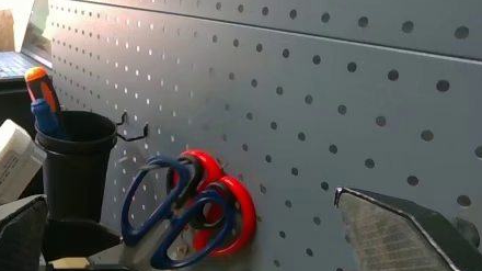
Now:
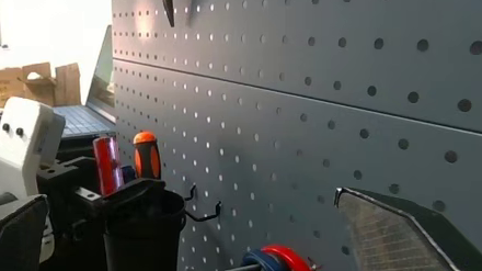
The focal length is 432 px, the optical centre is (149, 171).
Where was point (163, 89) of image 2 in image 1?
[98, 24]
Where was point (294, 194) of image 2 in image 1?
[208, 107]
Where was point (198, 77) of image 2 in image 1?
[132, 10]
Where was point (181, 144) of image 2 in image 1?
[115, 75]
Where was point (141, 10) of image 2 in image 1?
out of view
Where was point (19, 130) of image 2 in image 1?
moved
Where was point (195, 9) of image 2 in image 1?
out of view
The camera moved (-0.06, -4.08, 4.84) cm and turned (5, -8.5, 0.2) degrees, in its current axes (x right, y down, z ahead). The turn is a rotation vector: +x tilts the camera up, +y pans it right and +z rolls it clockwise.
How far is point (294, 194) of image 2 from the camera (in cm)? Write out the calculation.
In image 1: (208, 107)
Lens distortion: small
Corrected for the turn = (208, 107) rotated by (-5, 8.5, -0.2) degrees = (274, 143)
Parallax in y = 143 - 194 = -51 px
Pixels from centre = 143 - 171 = -28 px
Depth = (focal length * move down - pixels from centre * move ahead) / parallax = (432 * (-4.08) - (-28) * 4.84) / (-51) = (-1762.56 - (-135.52)) / (-51) = -1627.04 / (-51) = 31.9 cm
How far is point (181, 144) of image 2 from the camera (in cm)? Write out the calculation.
In image 1: (115, 75)
Lens distortion: small
Corrected for the turn = (115, 75) rotated by (-5, 8.5, -0.2) degrees = (179, 114)
Parallax in y = 114 - 144 = -30 px
Pixels from centre = 114 - 171 = -57 px
Depth = (focal length * move down - pixels from centre * move ahead) / parallax = (432 * (-4.08) - (-57) * 4.84) / (-30) = (-1762.56 - (-275.88)) / (-30) = -1486.68 / (-30) = 49.6 cm
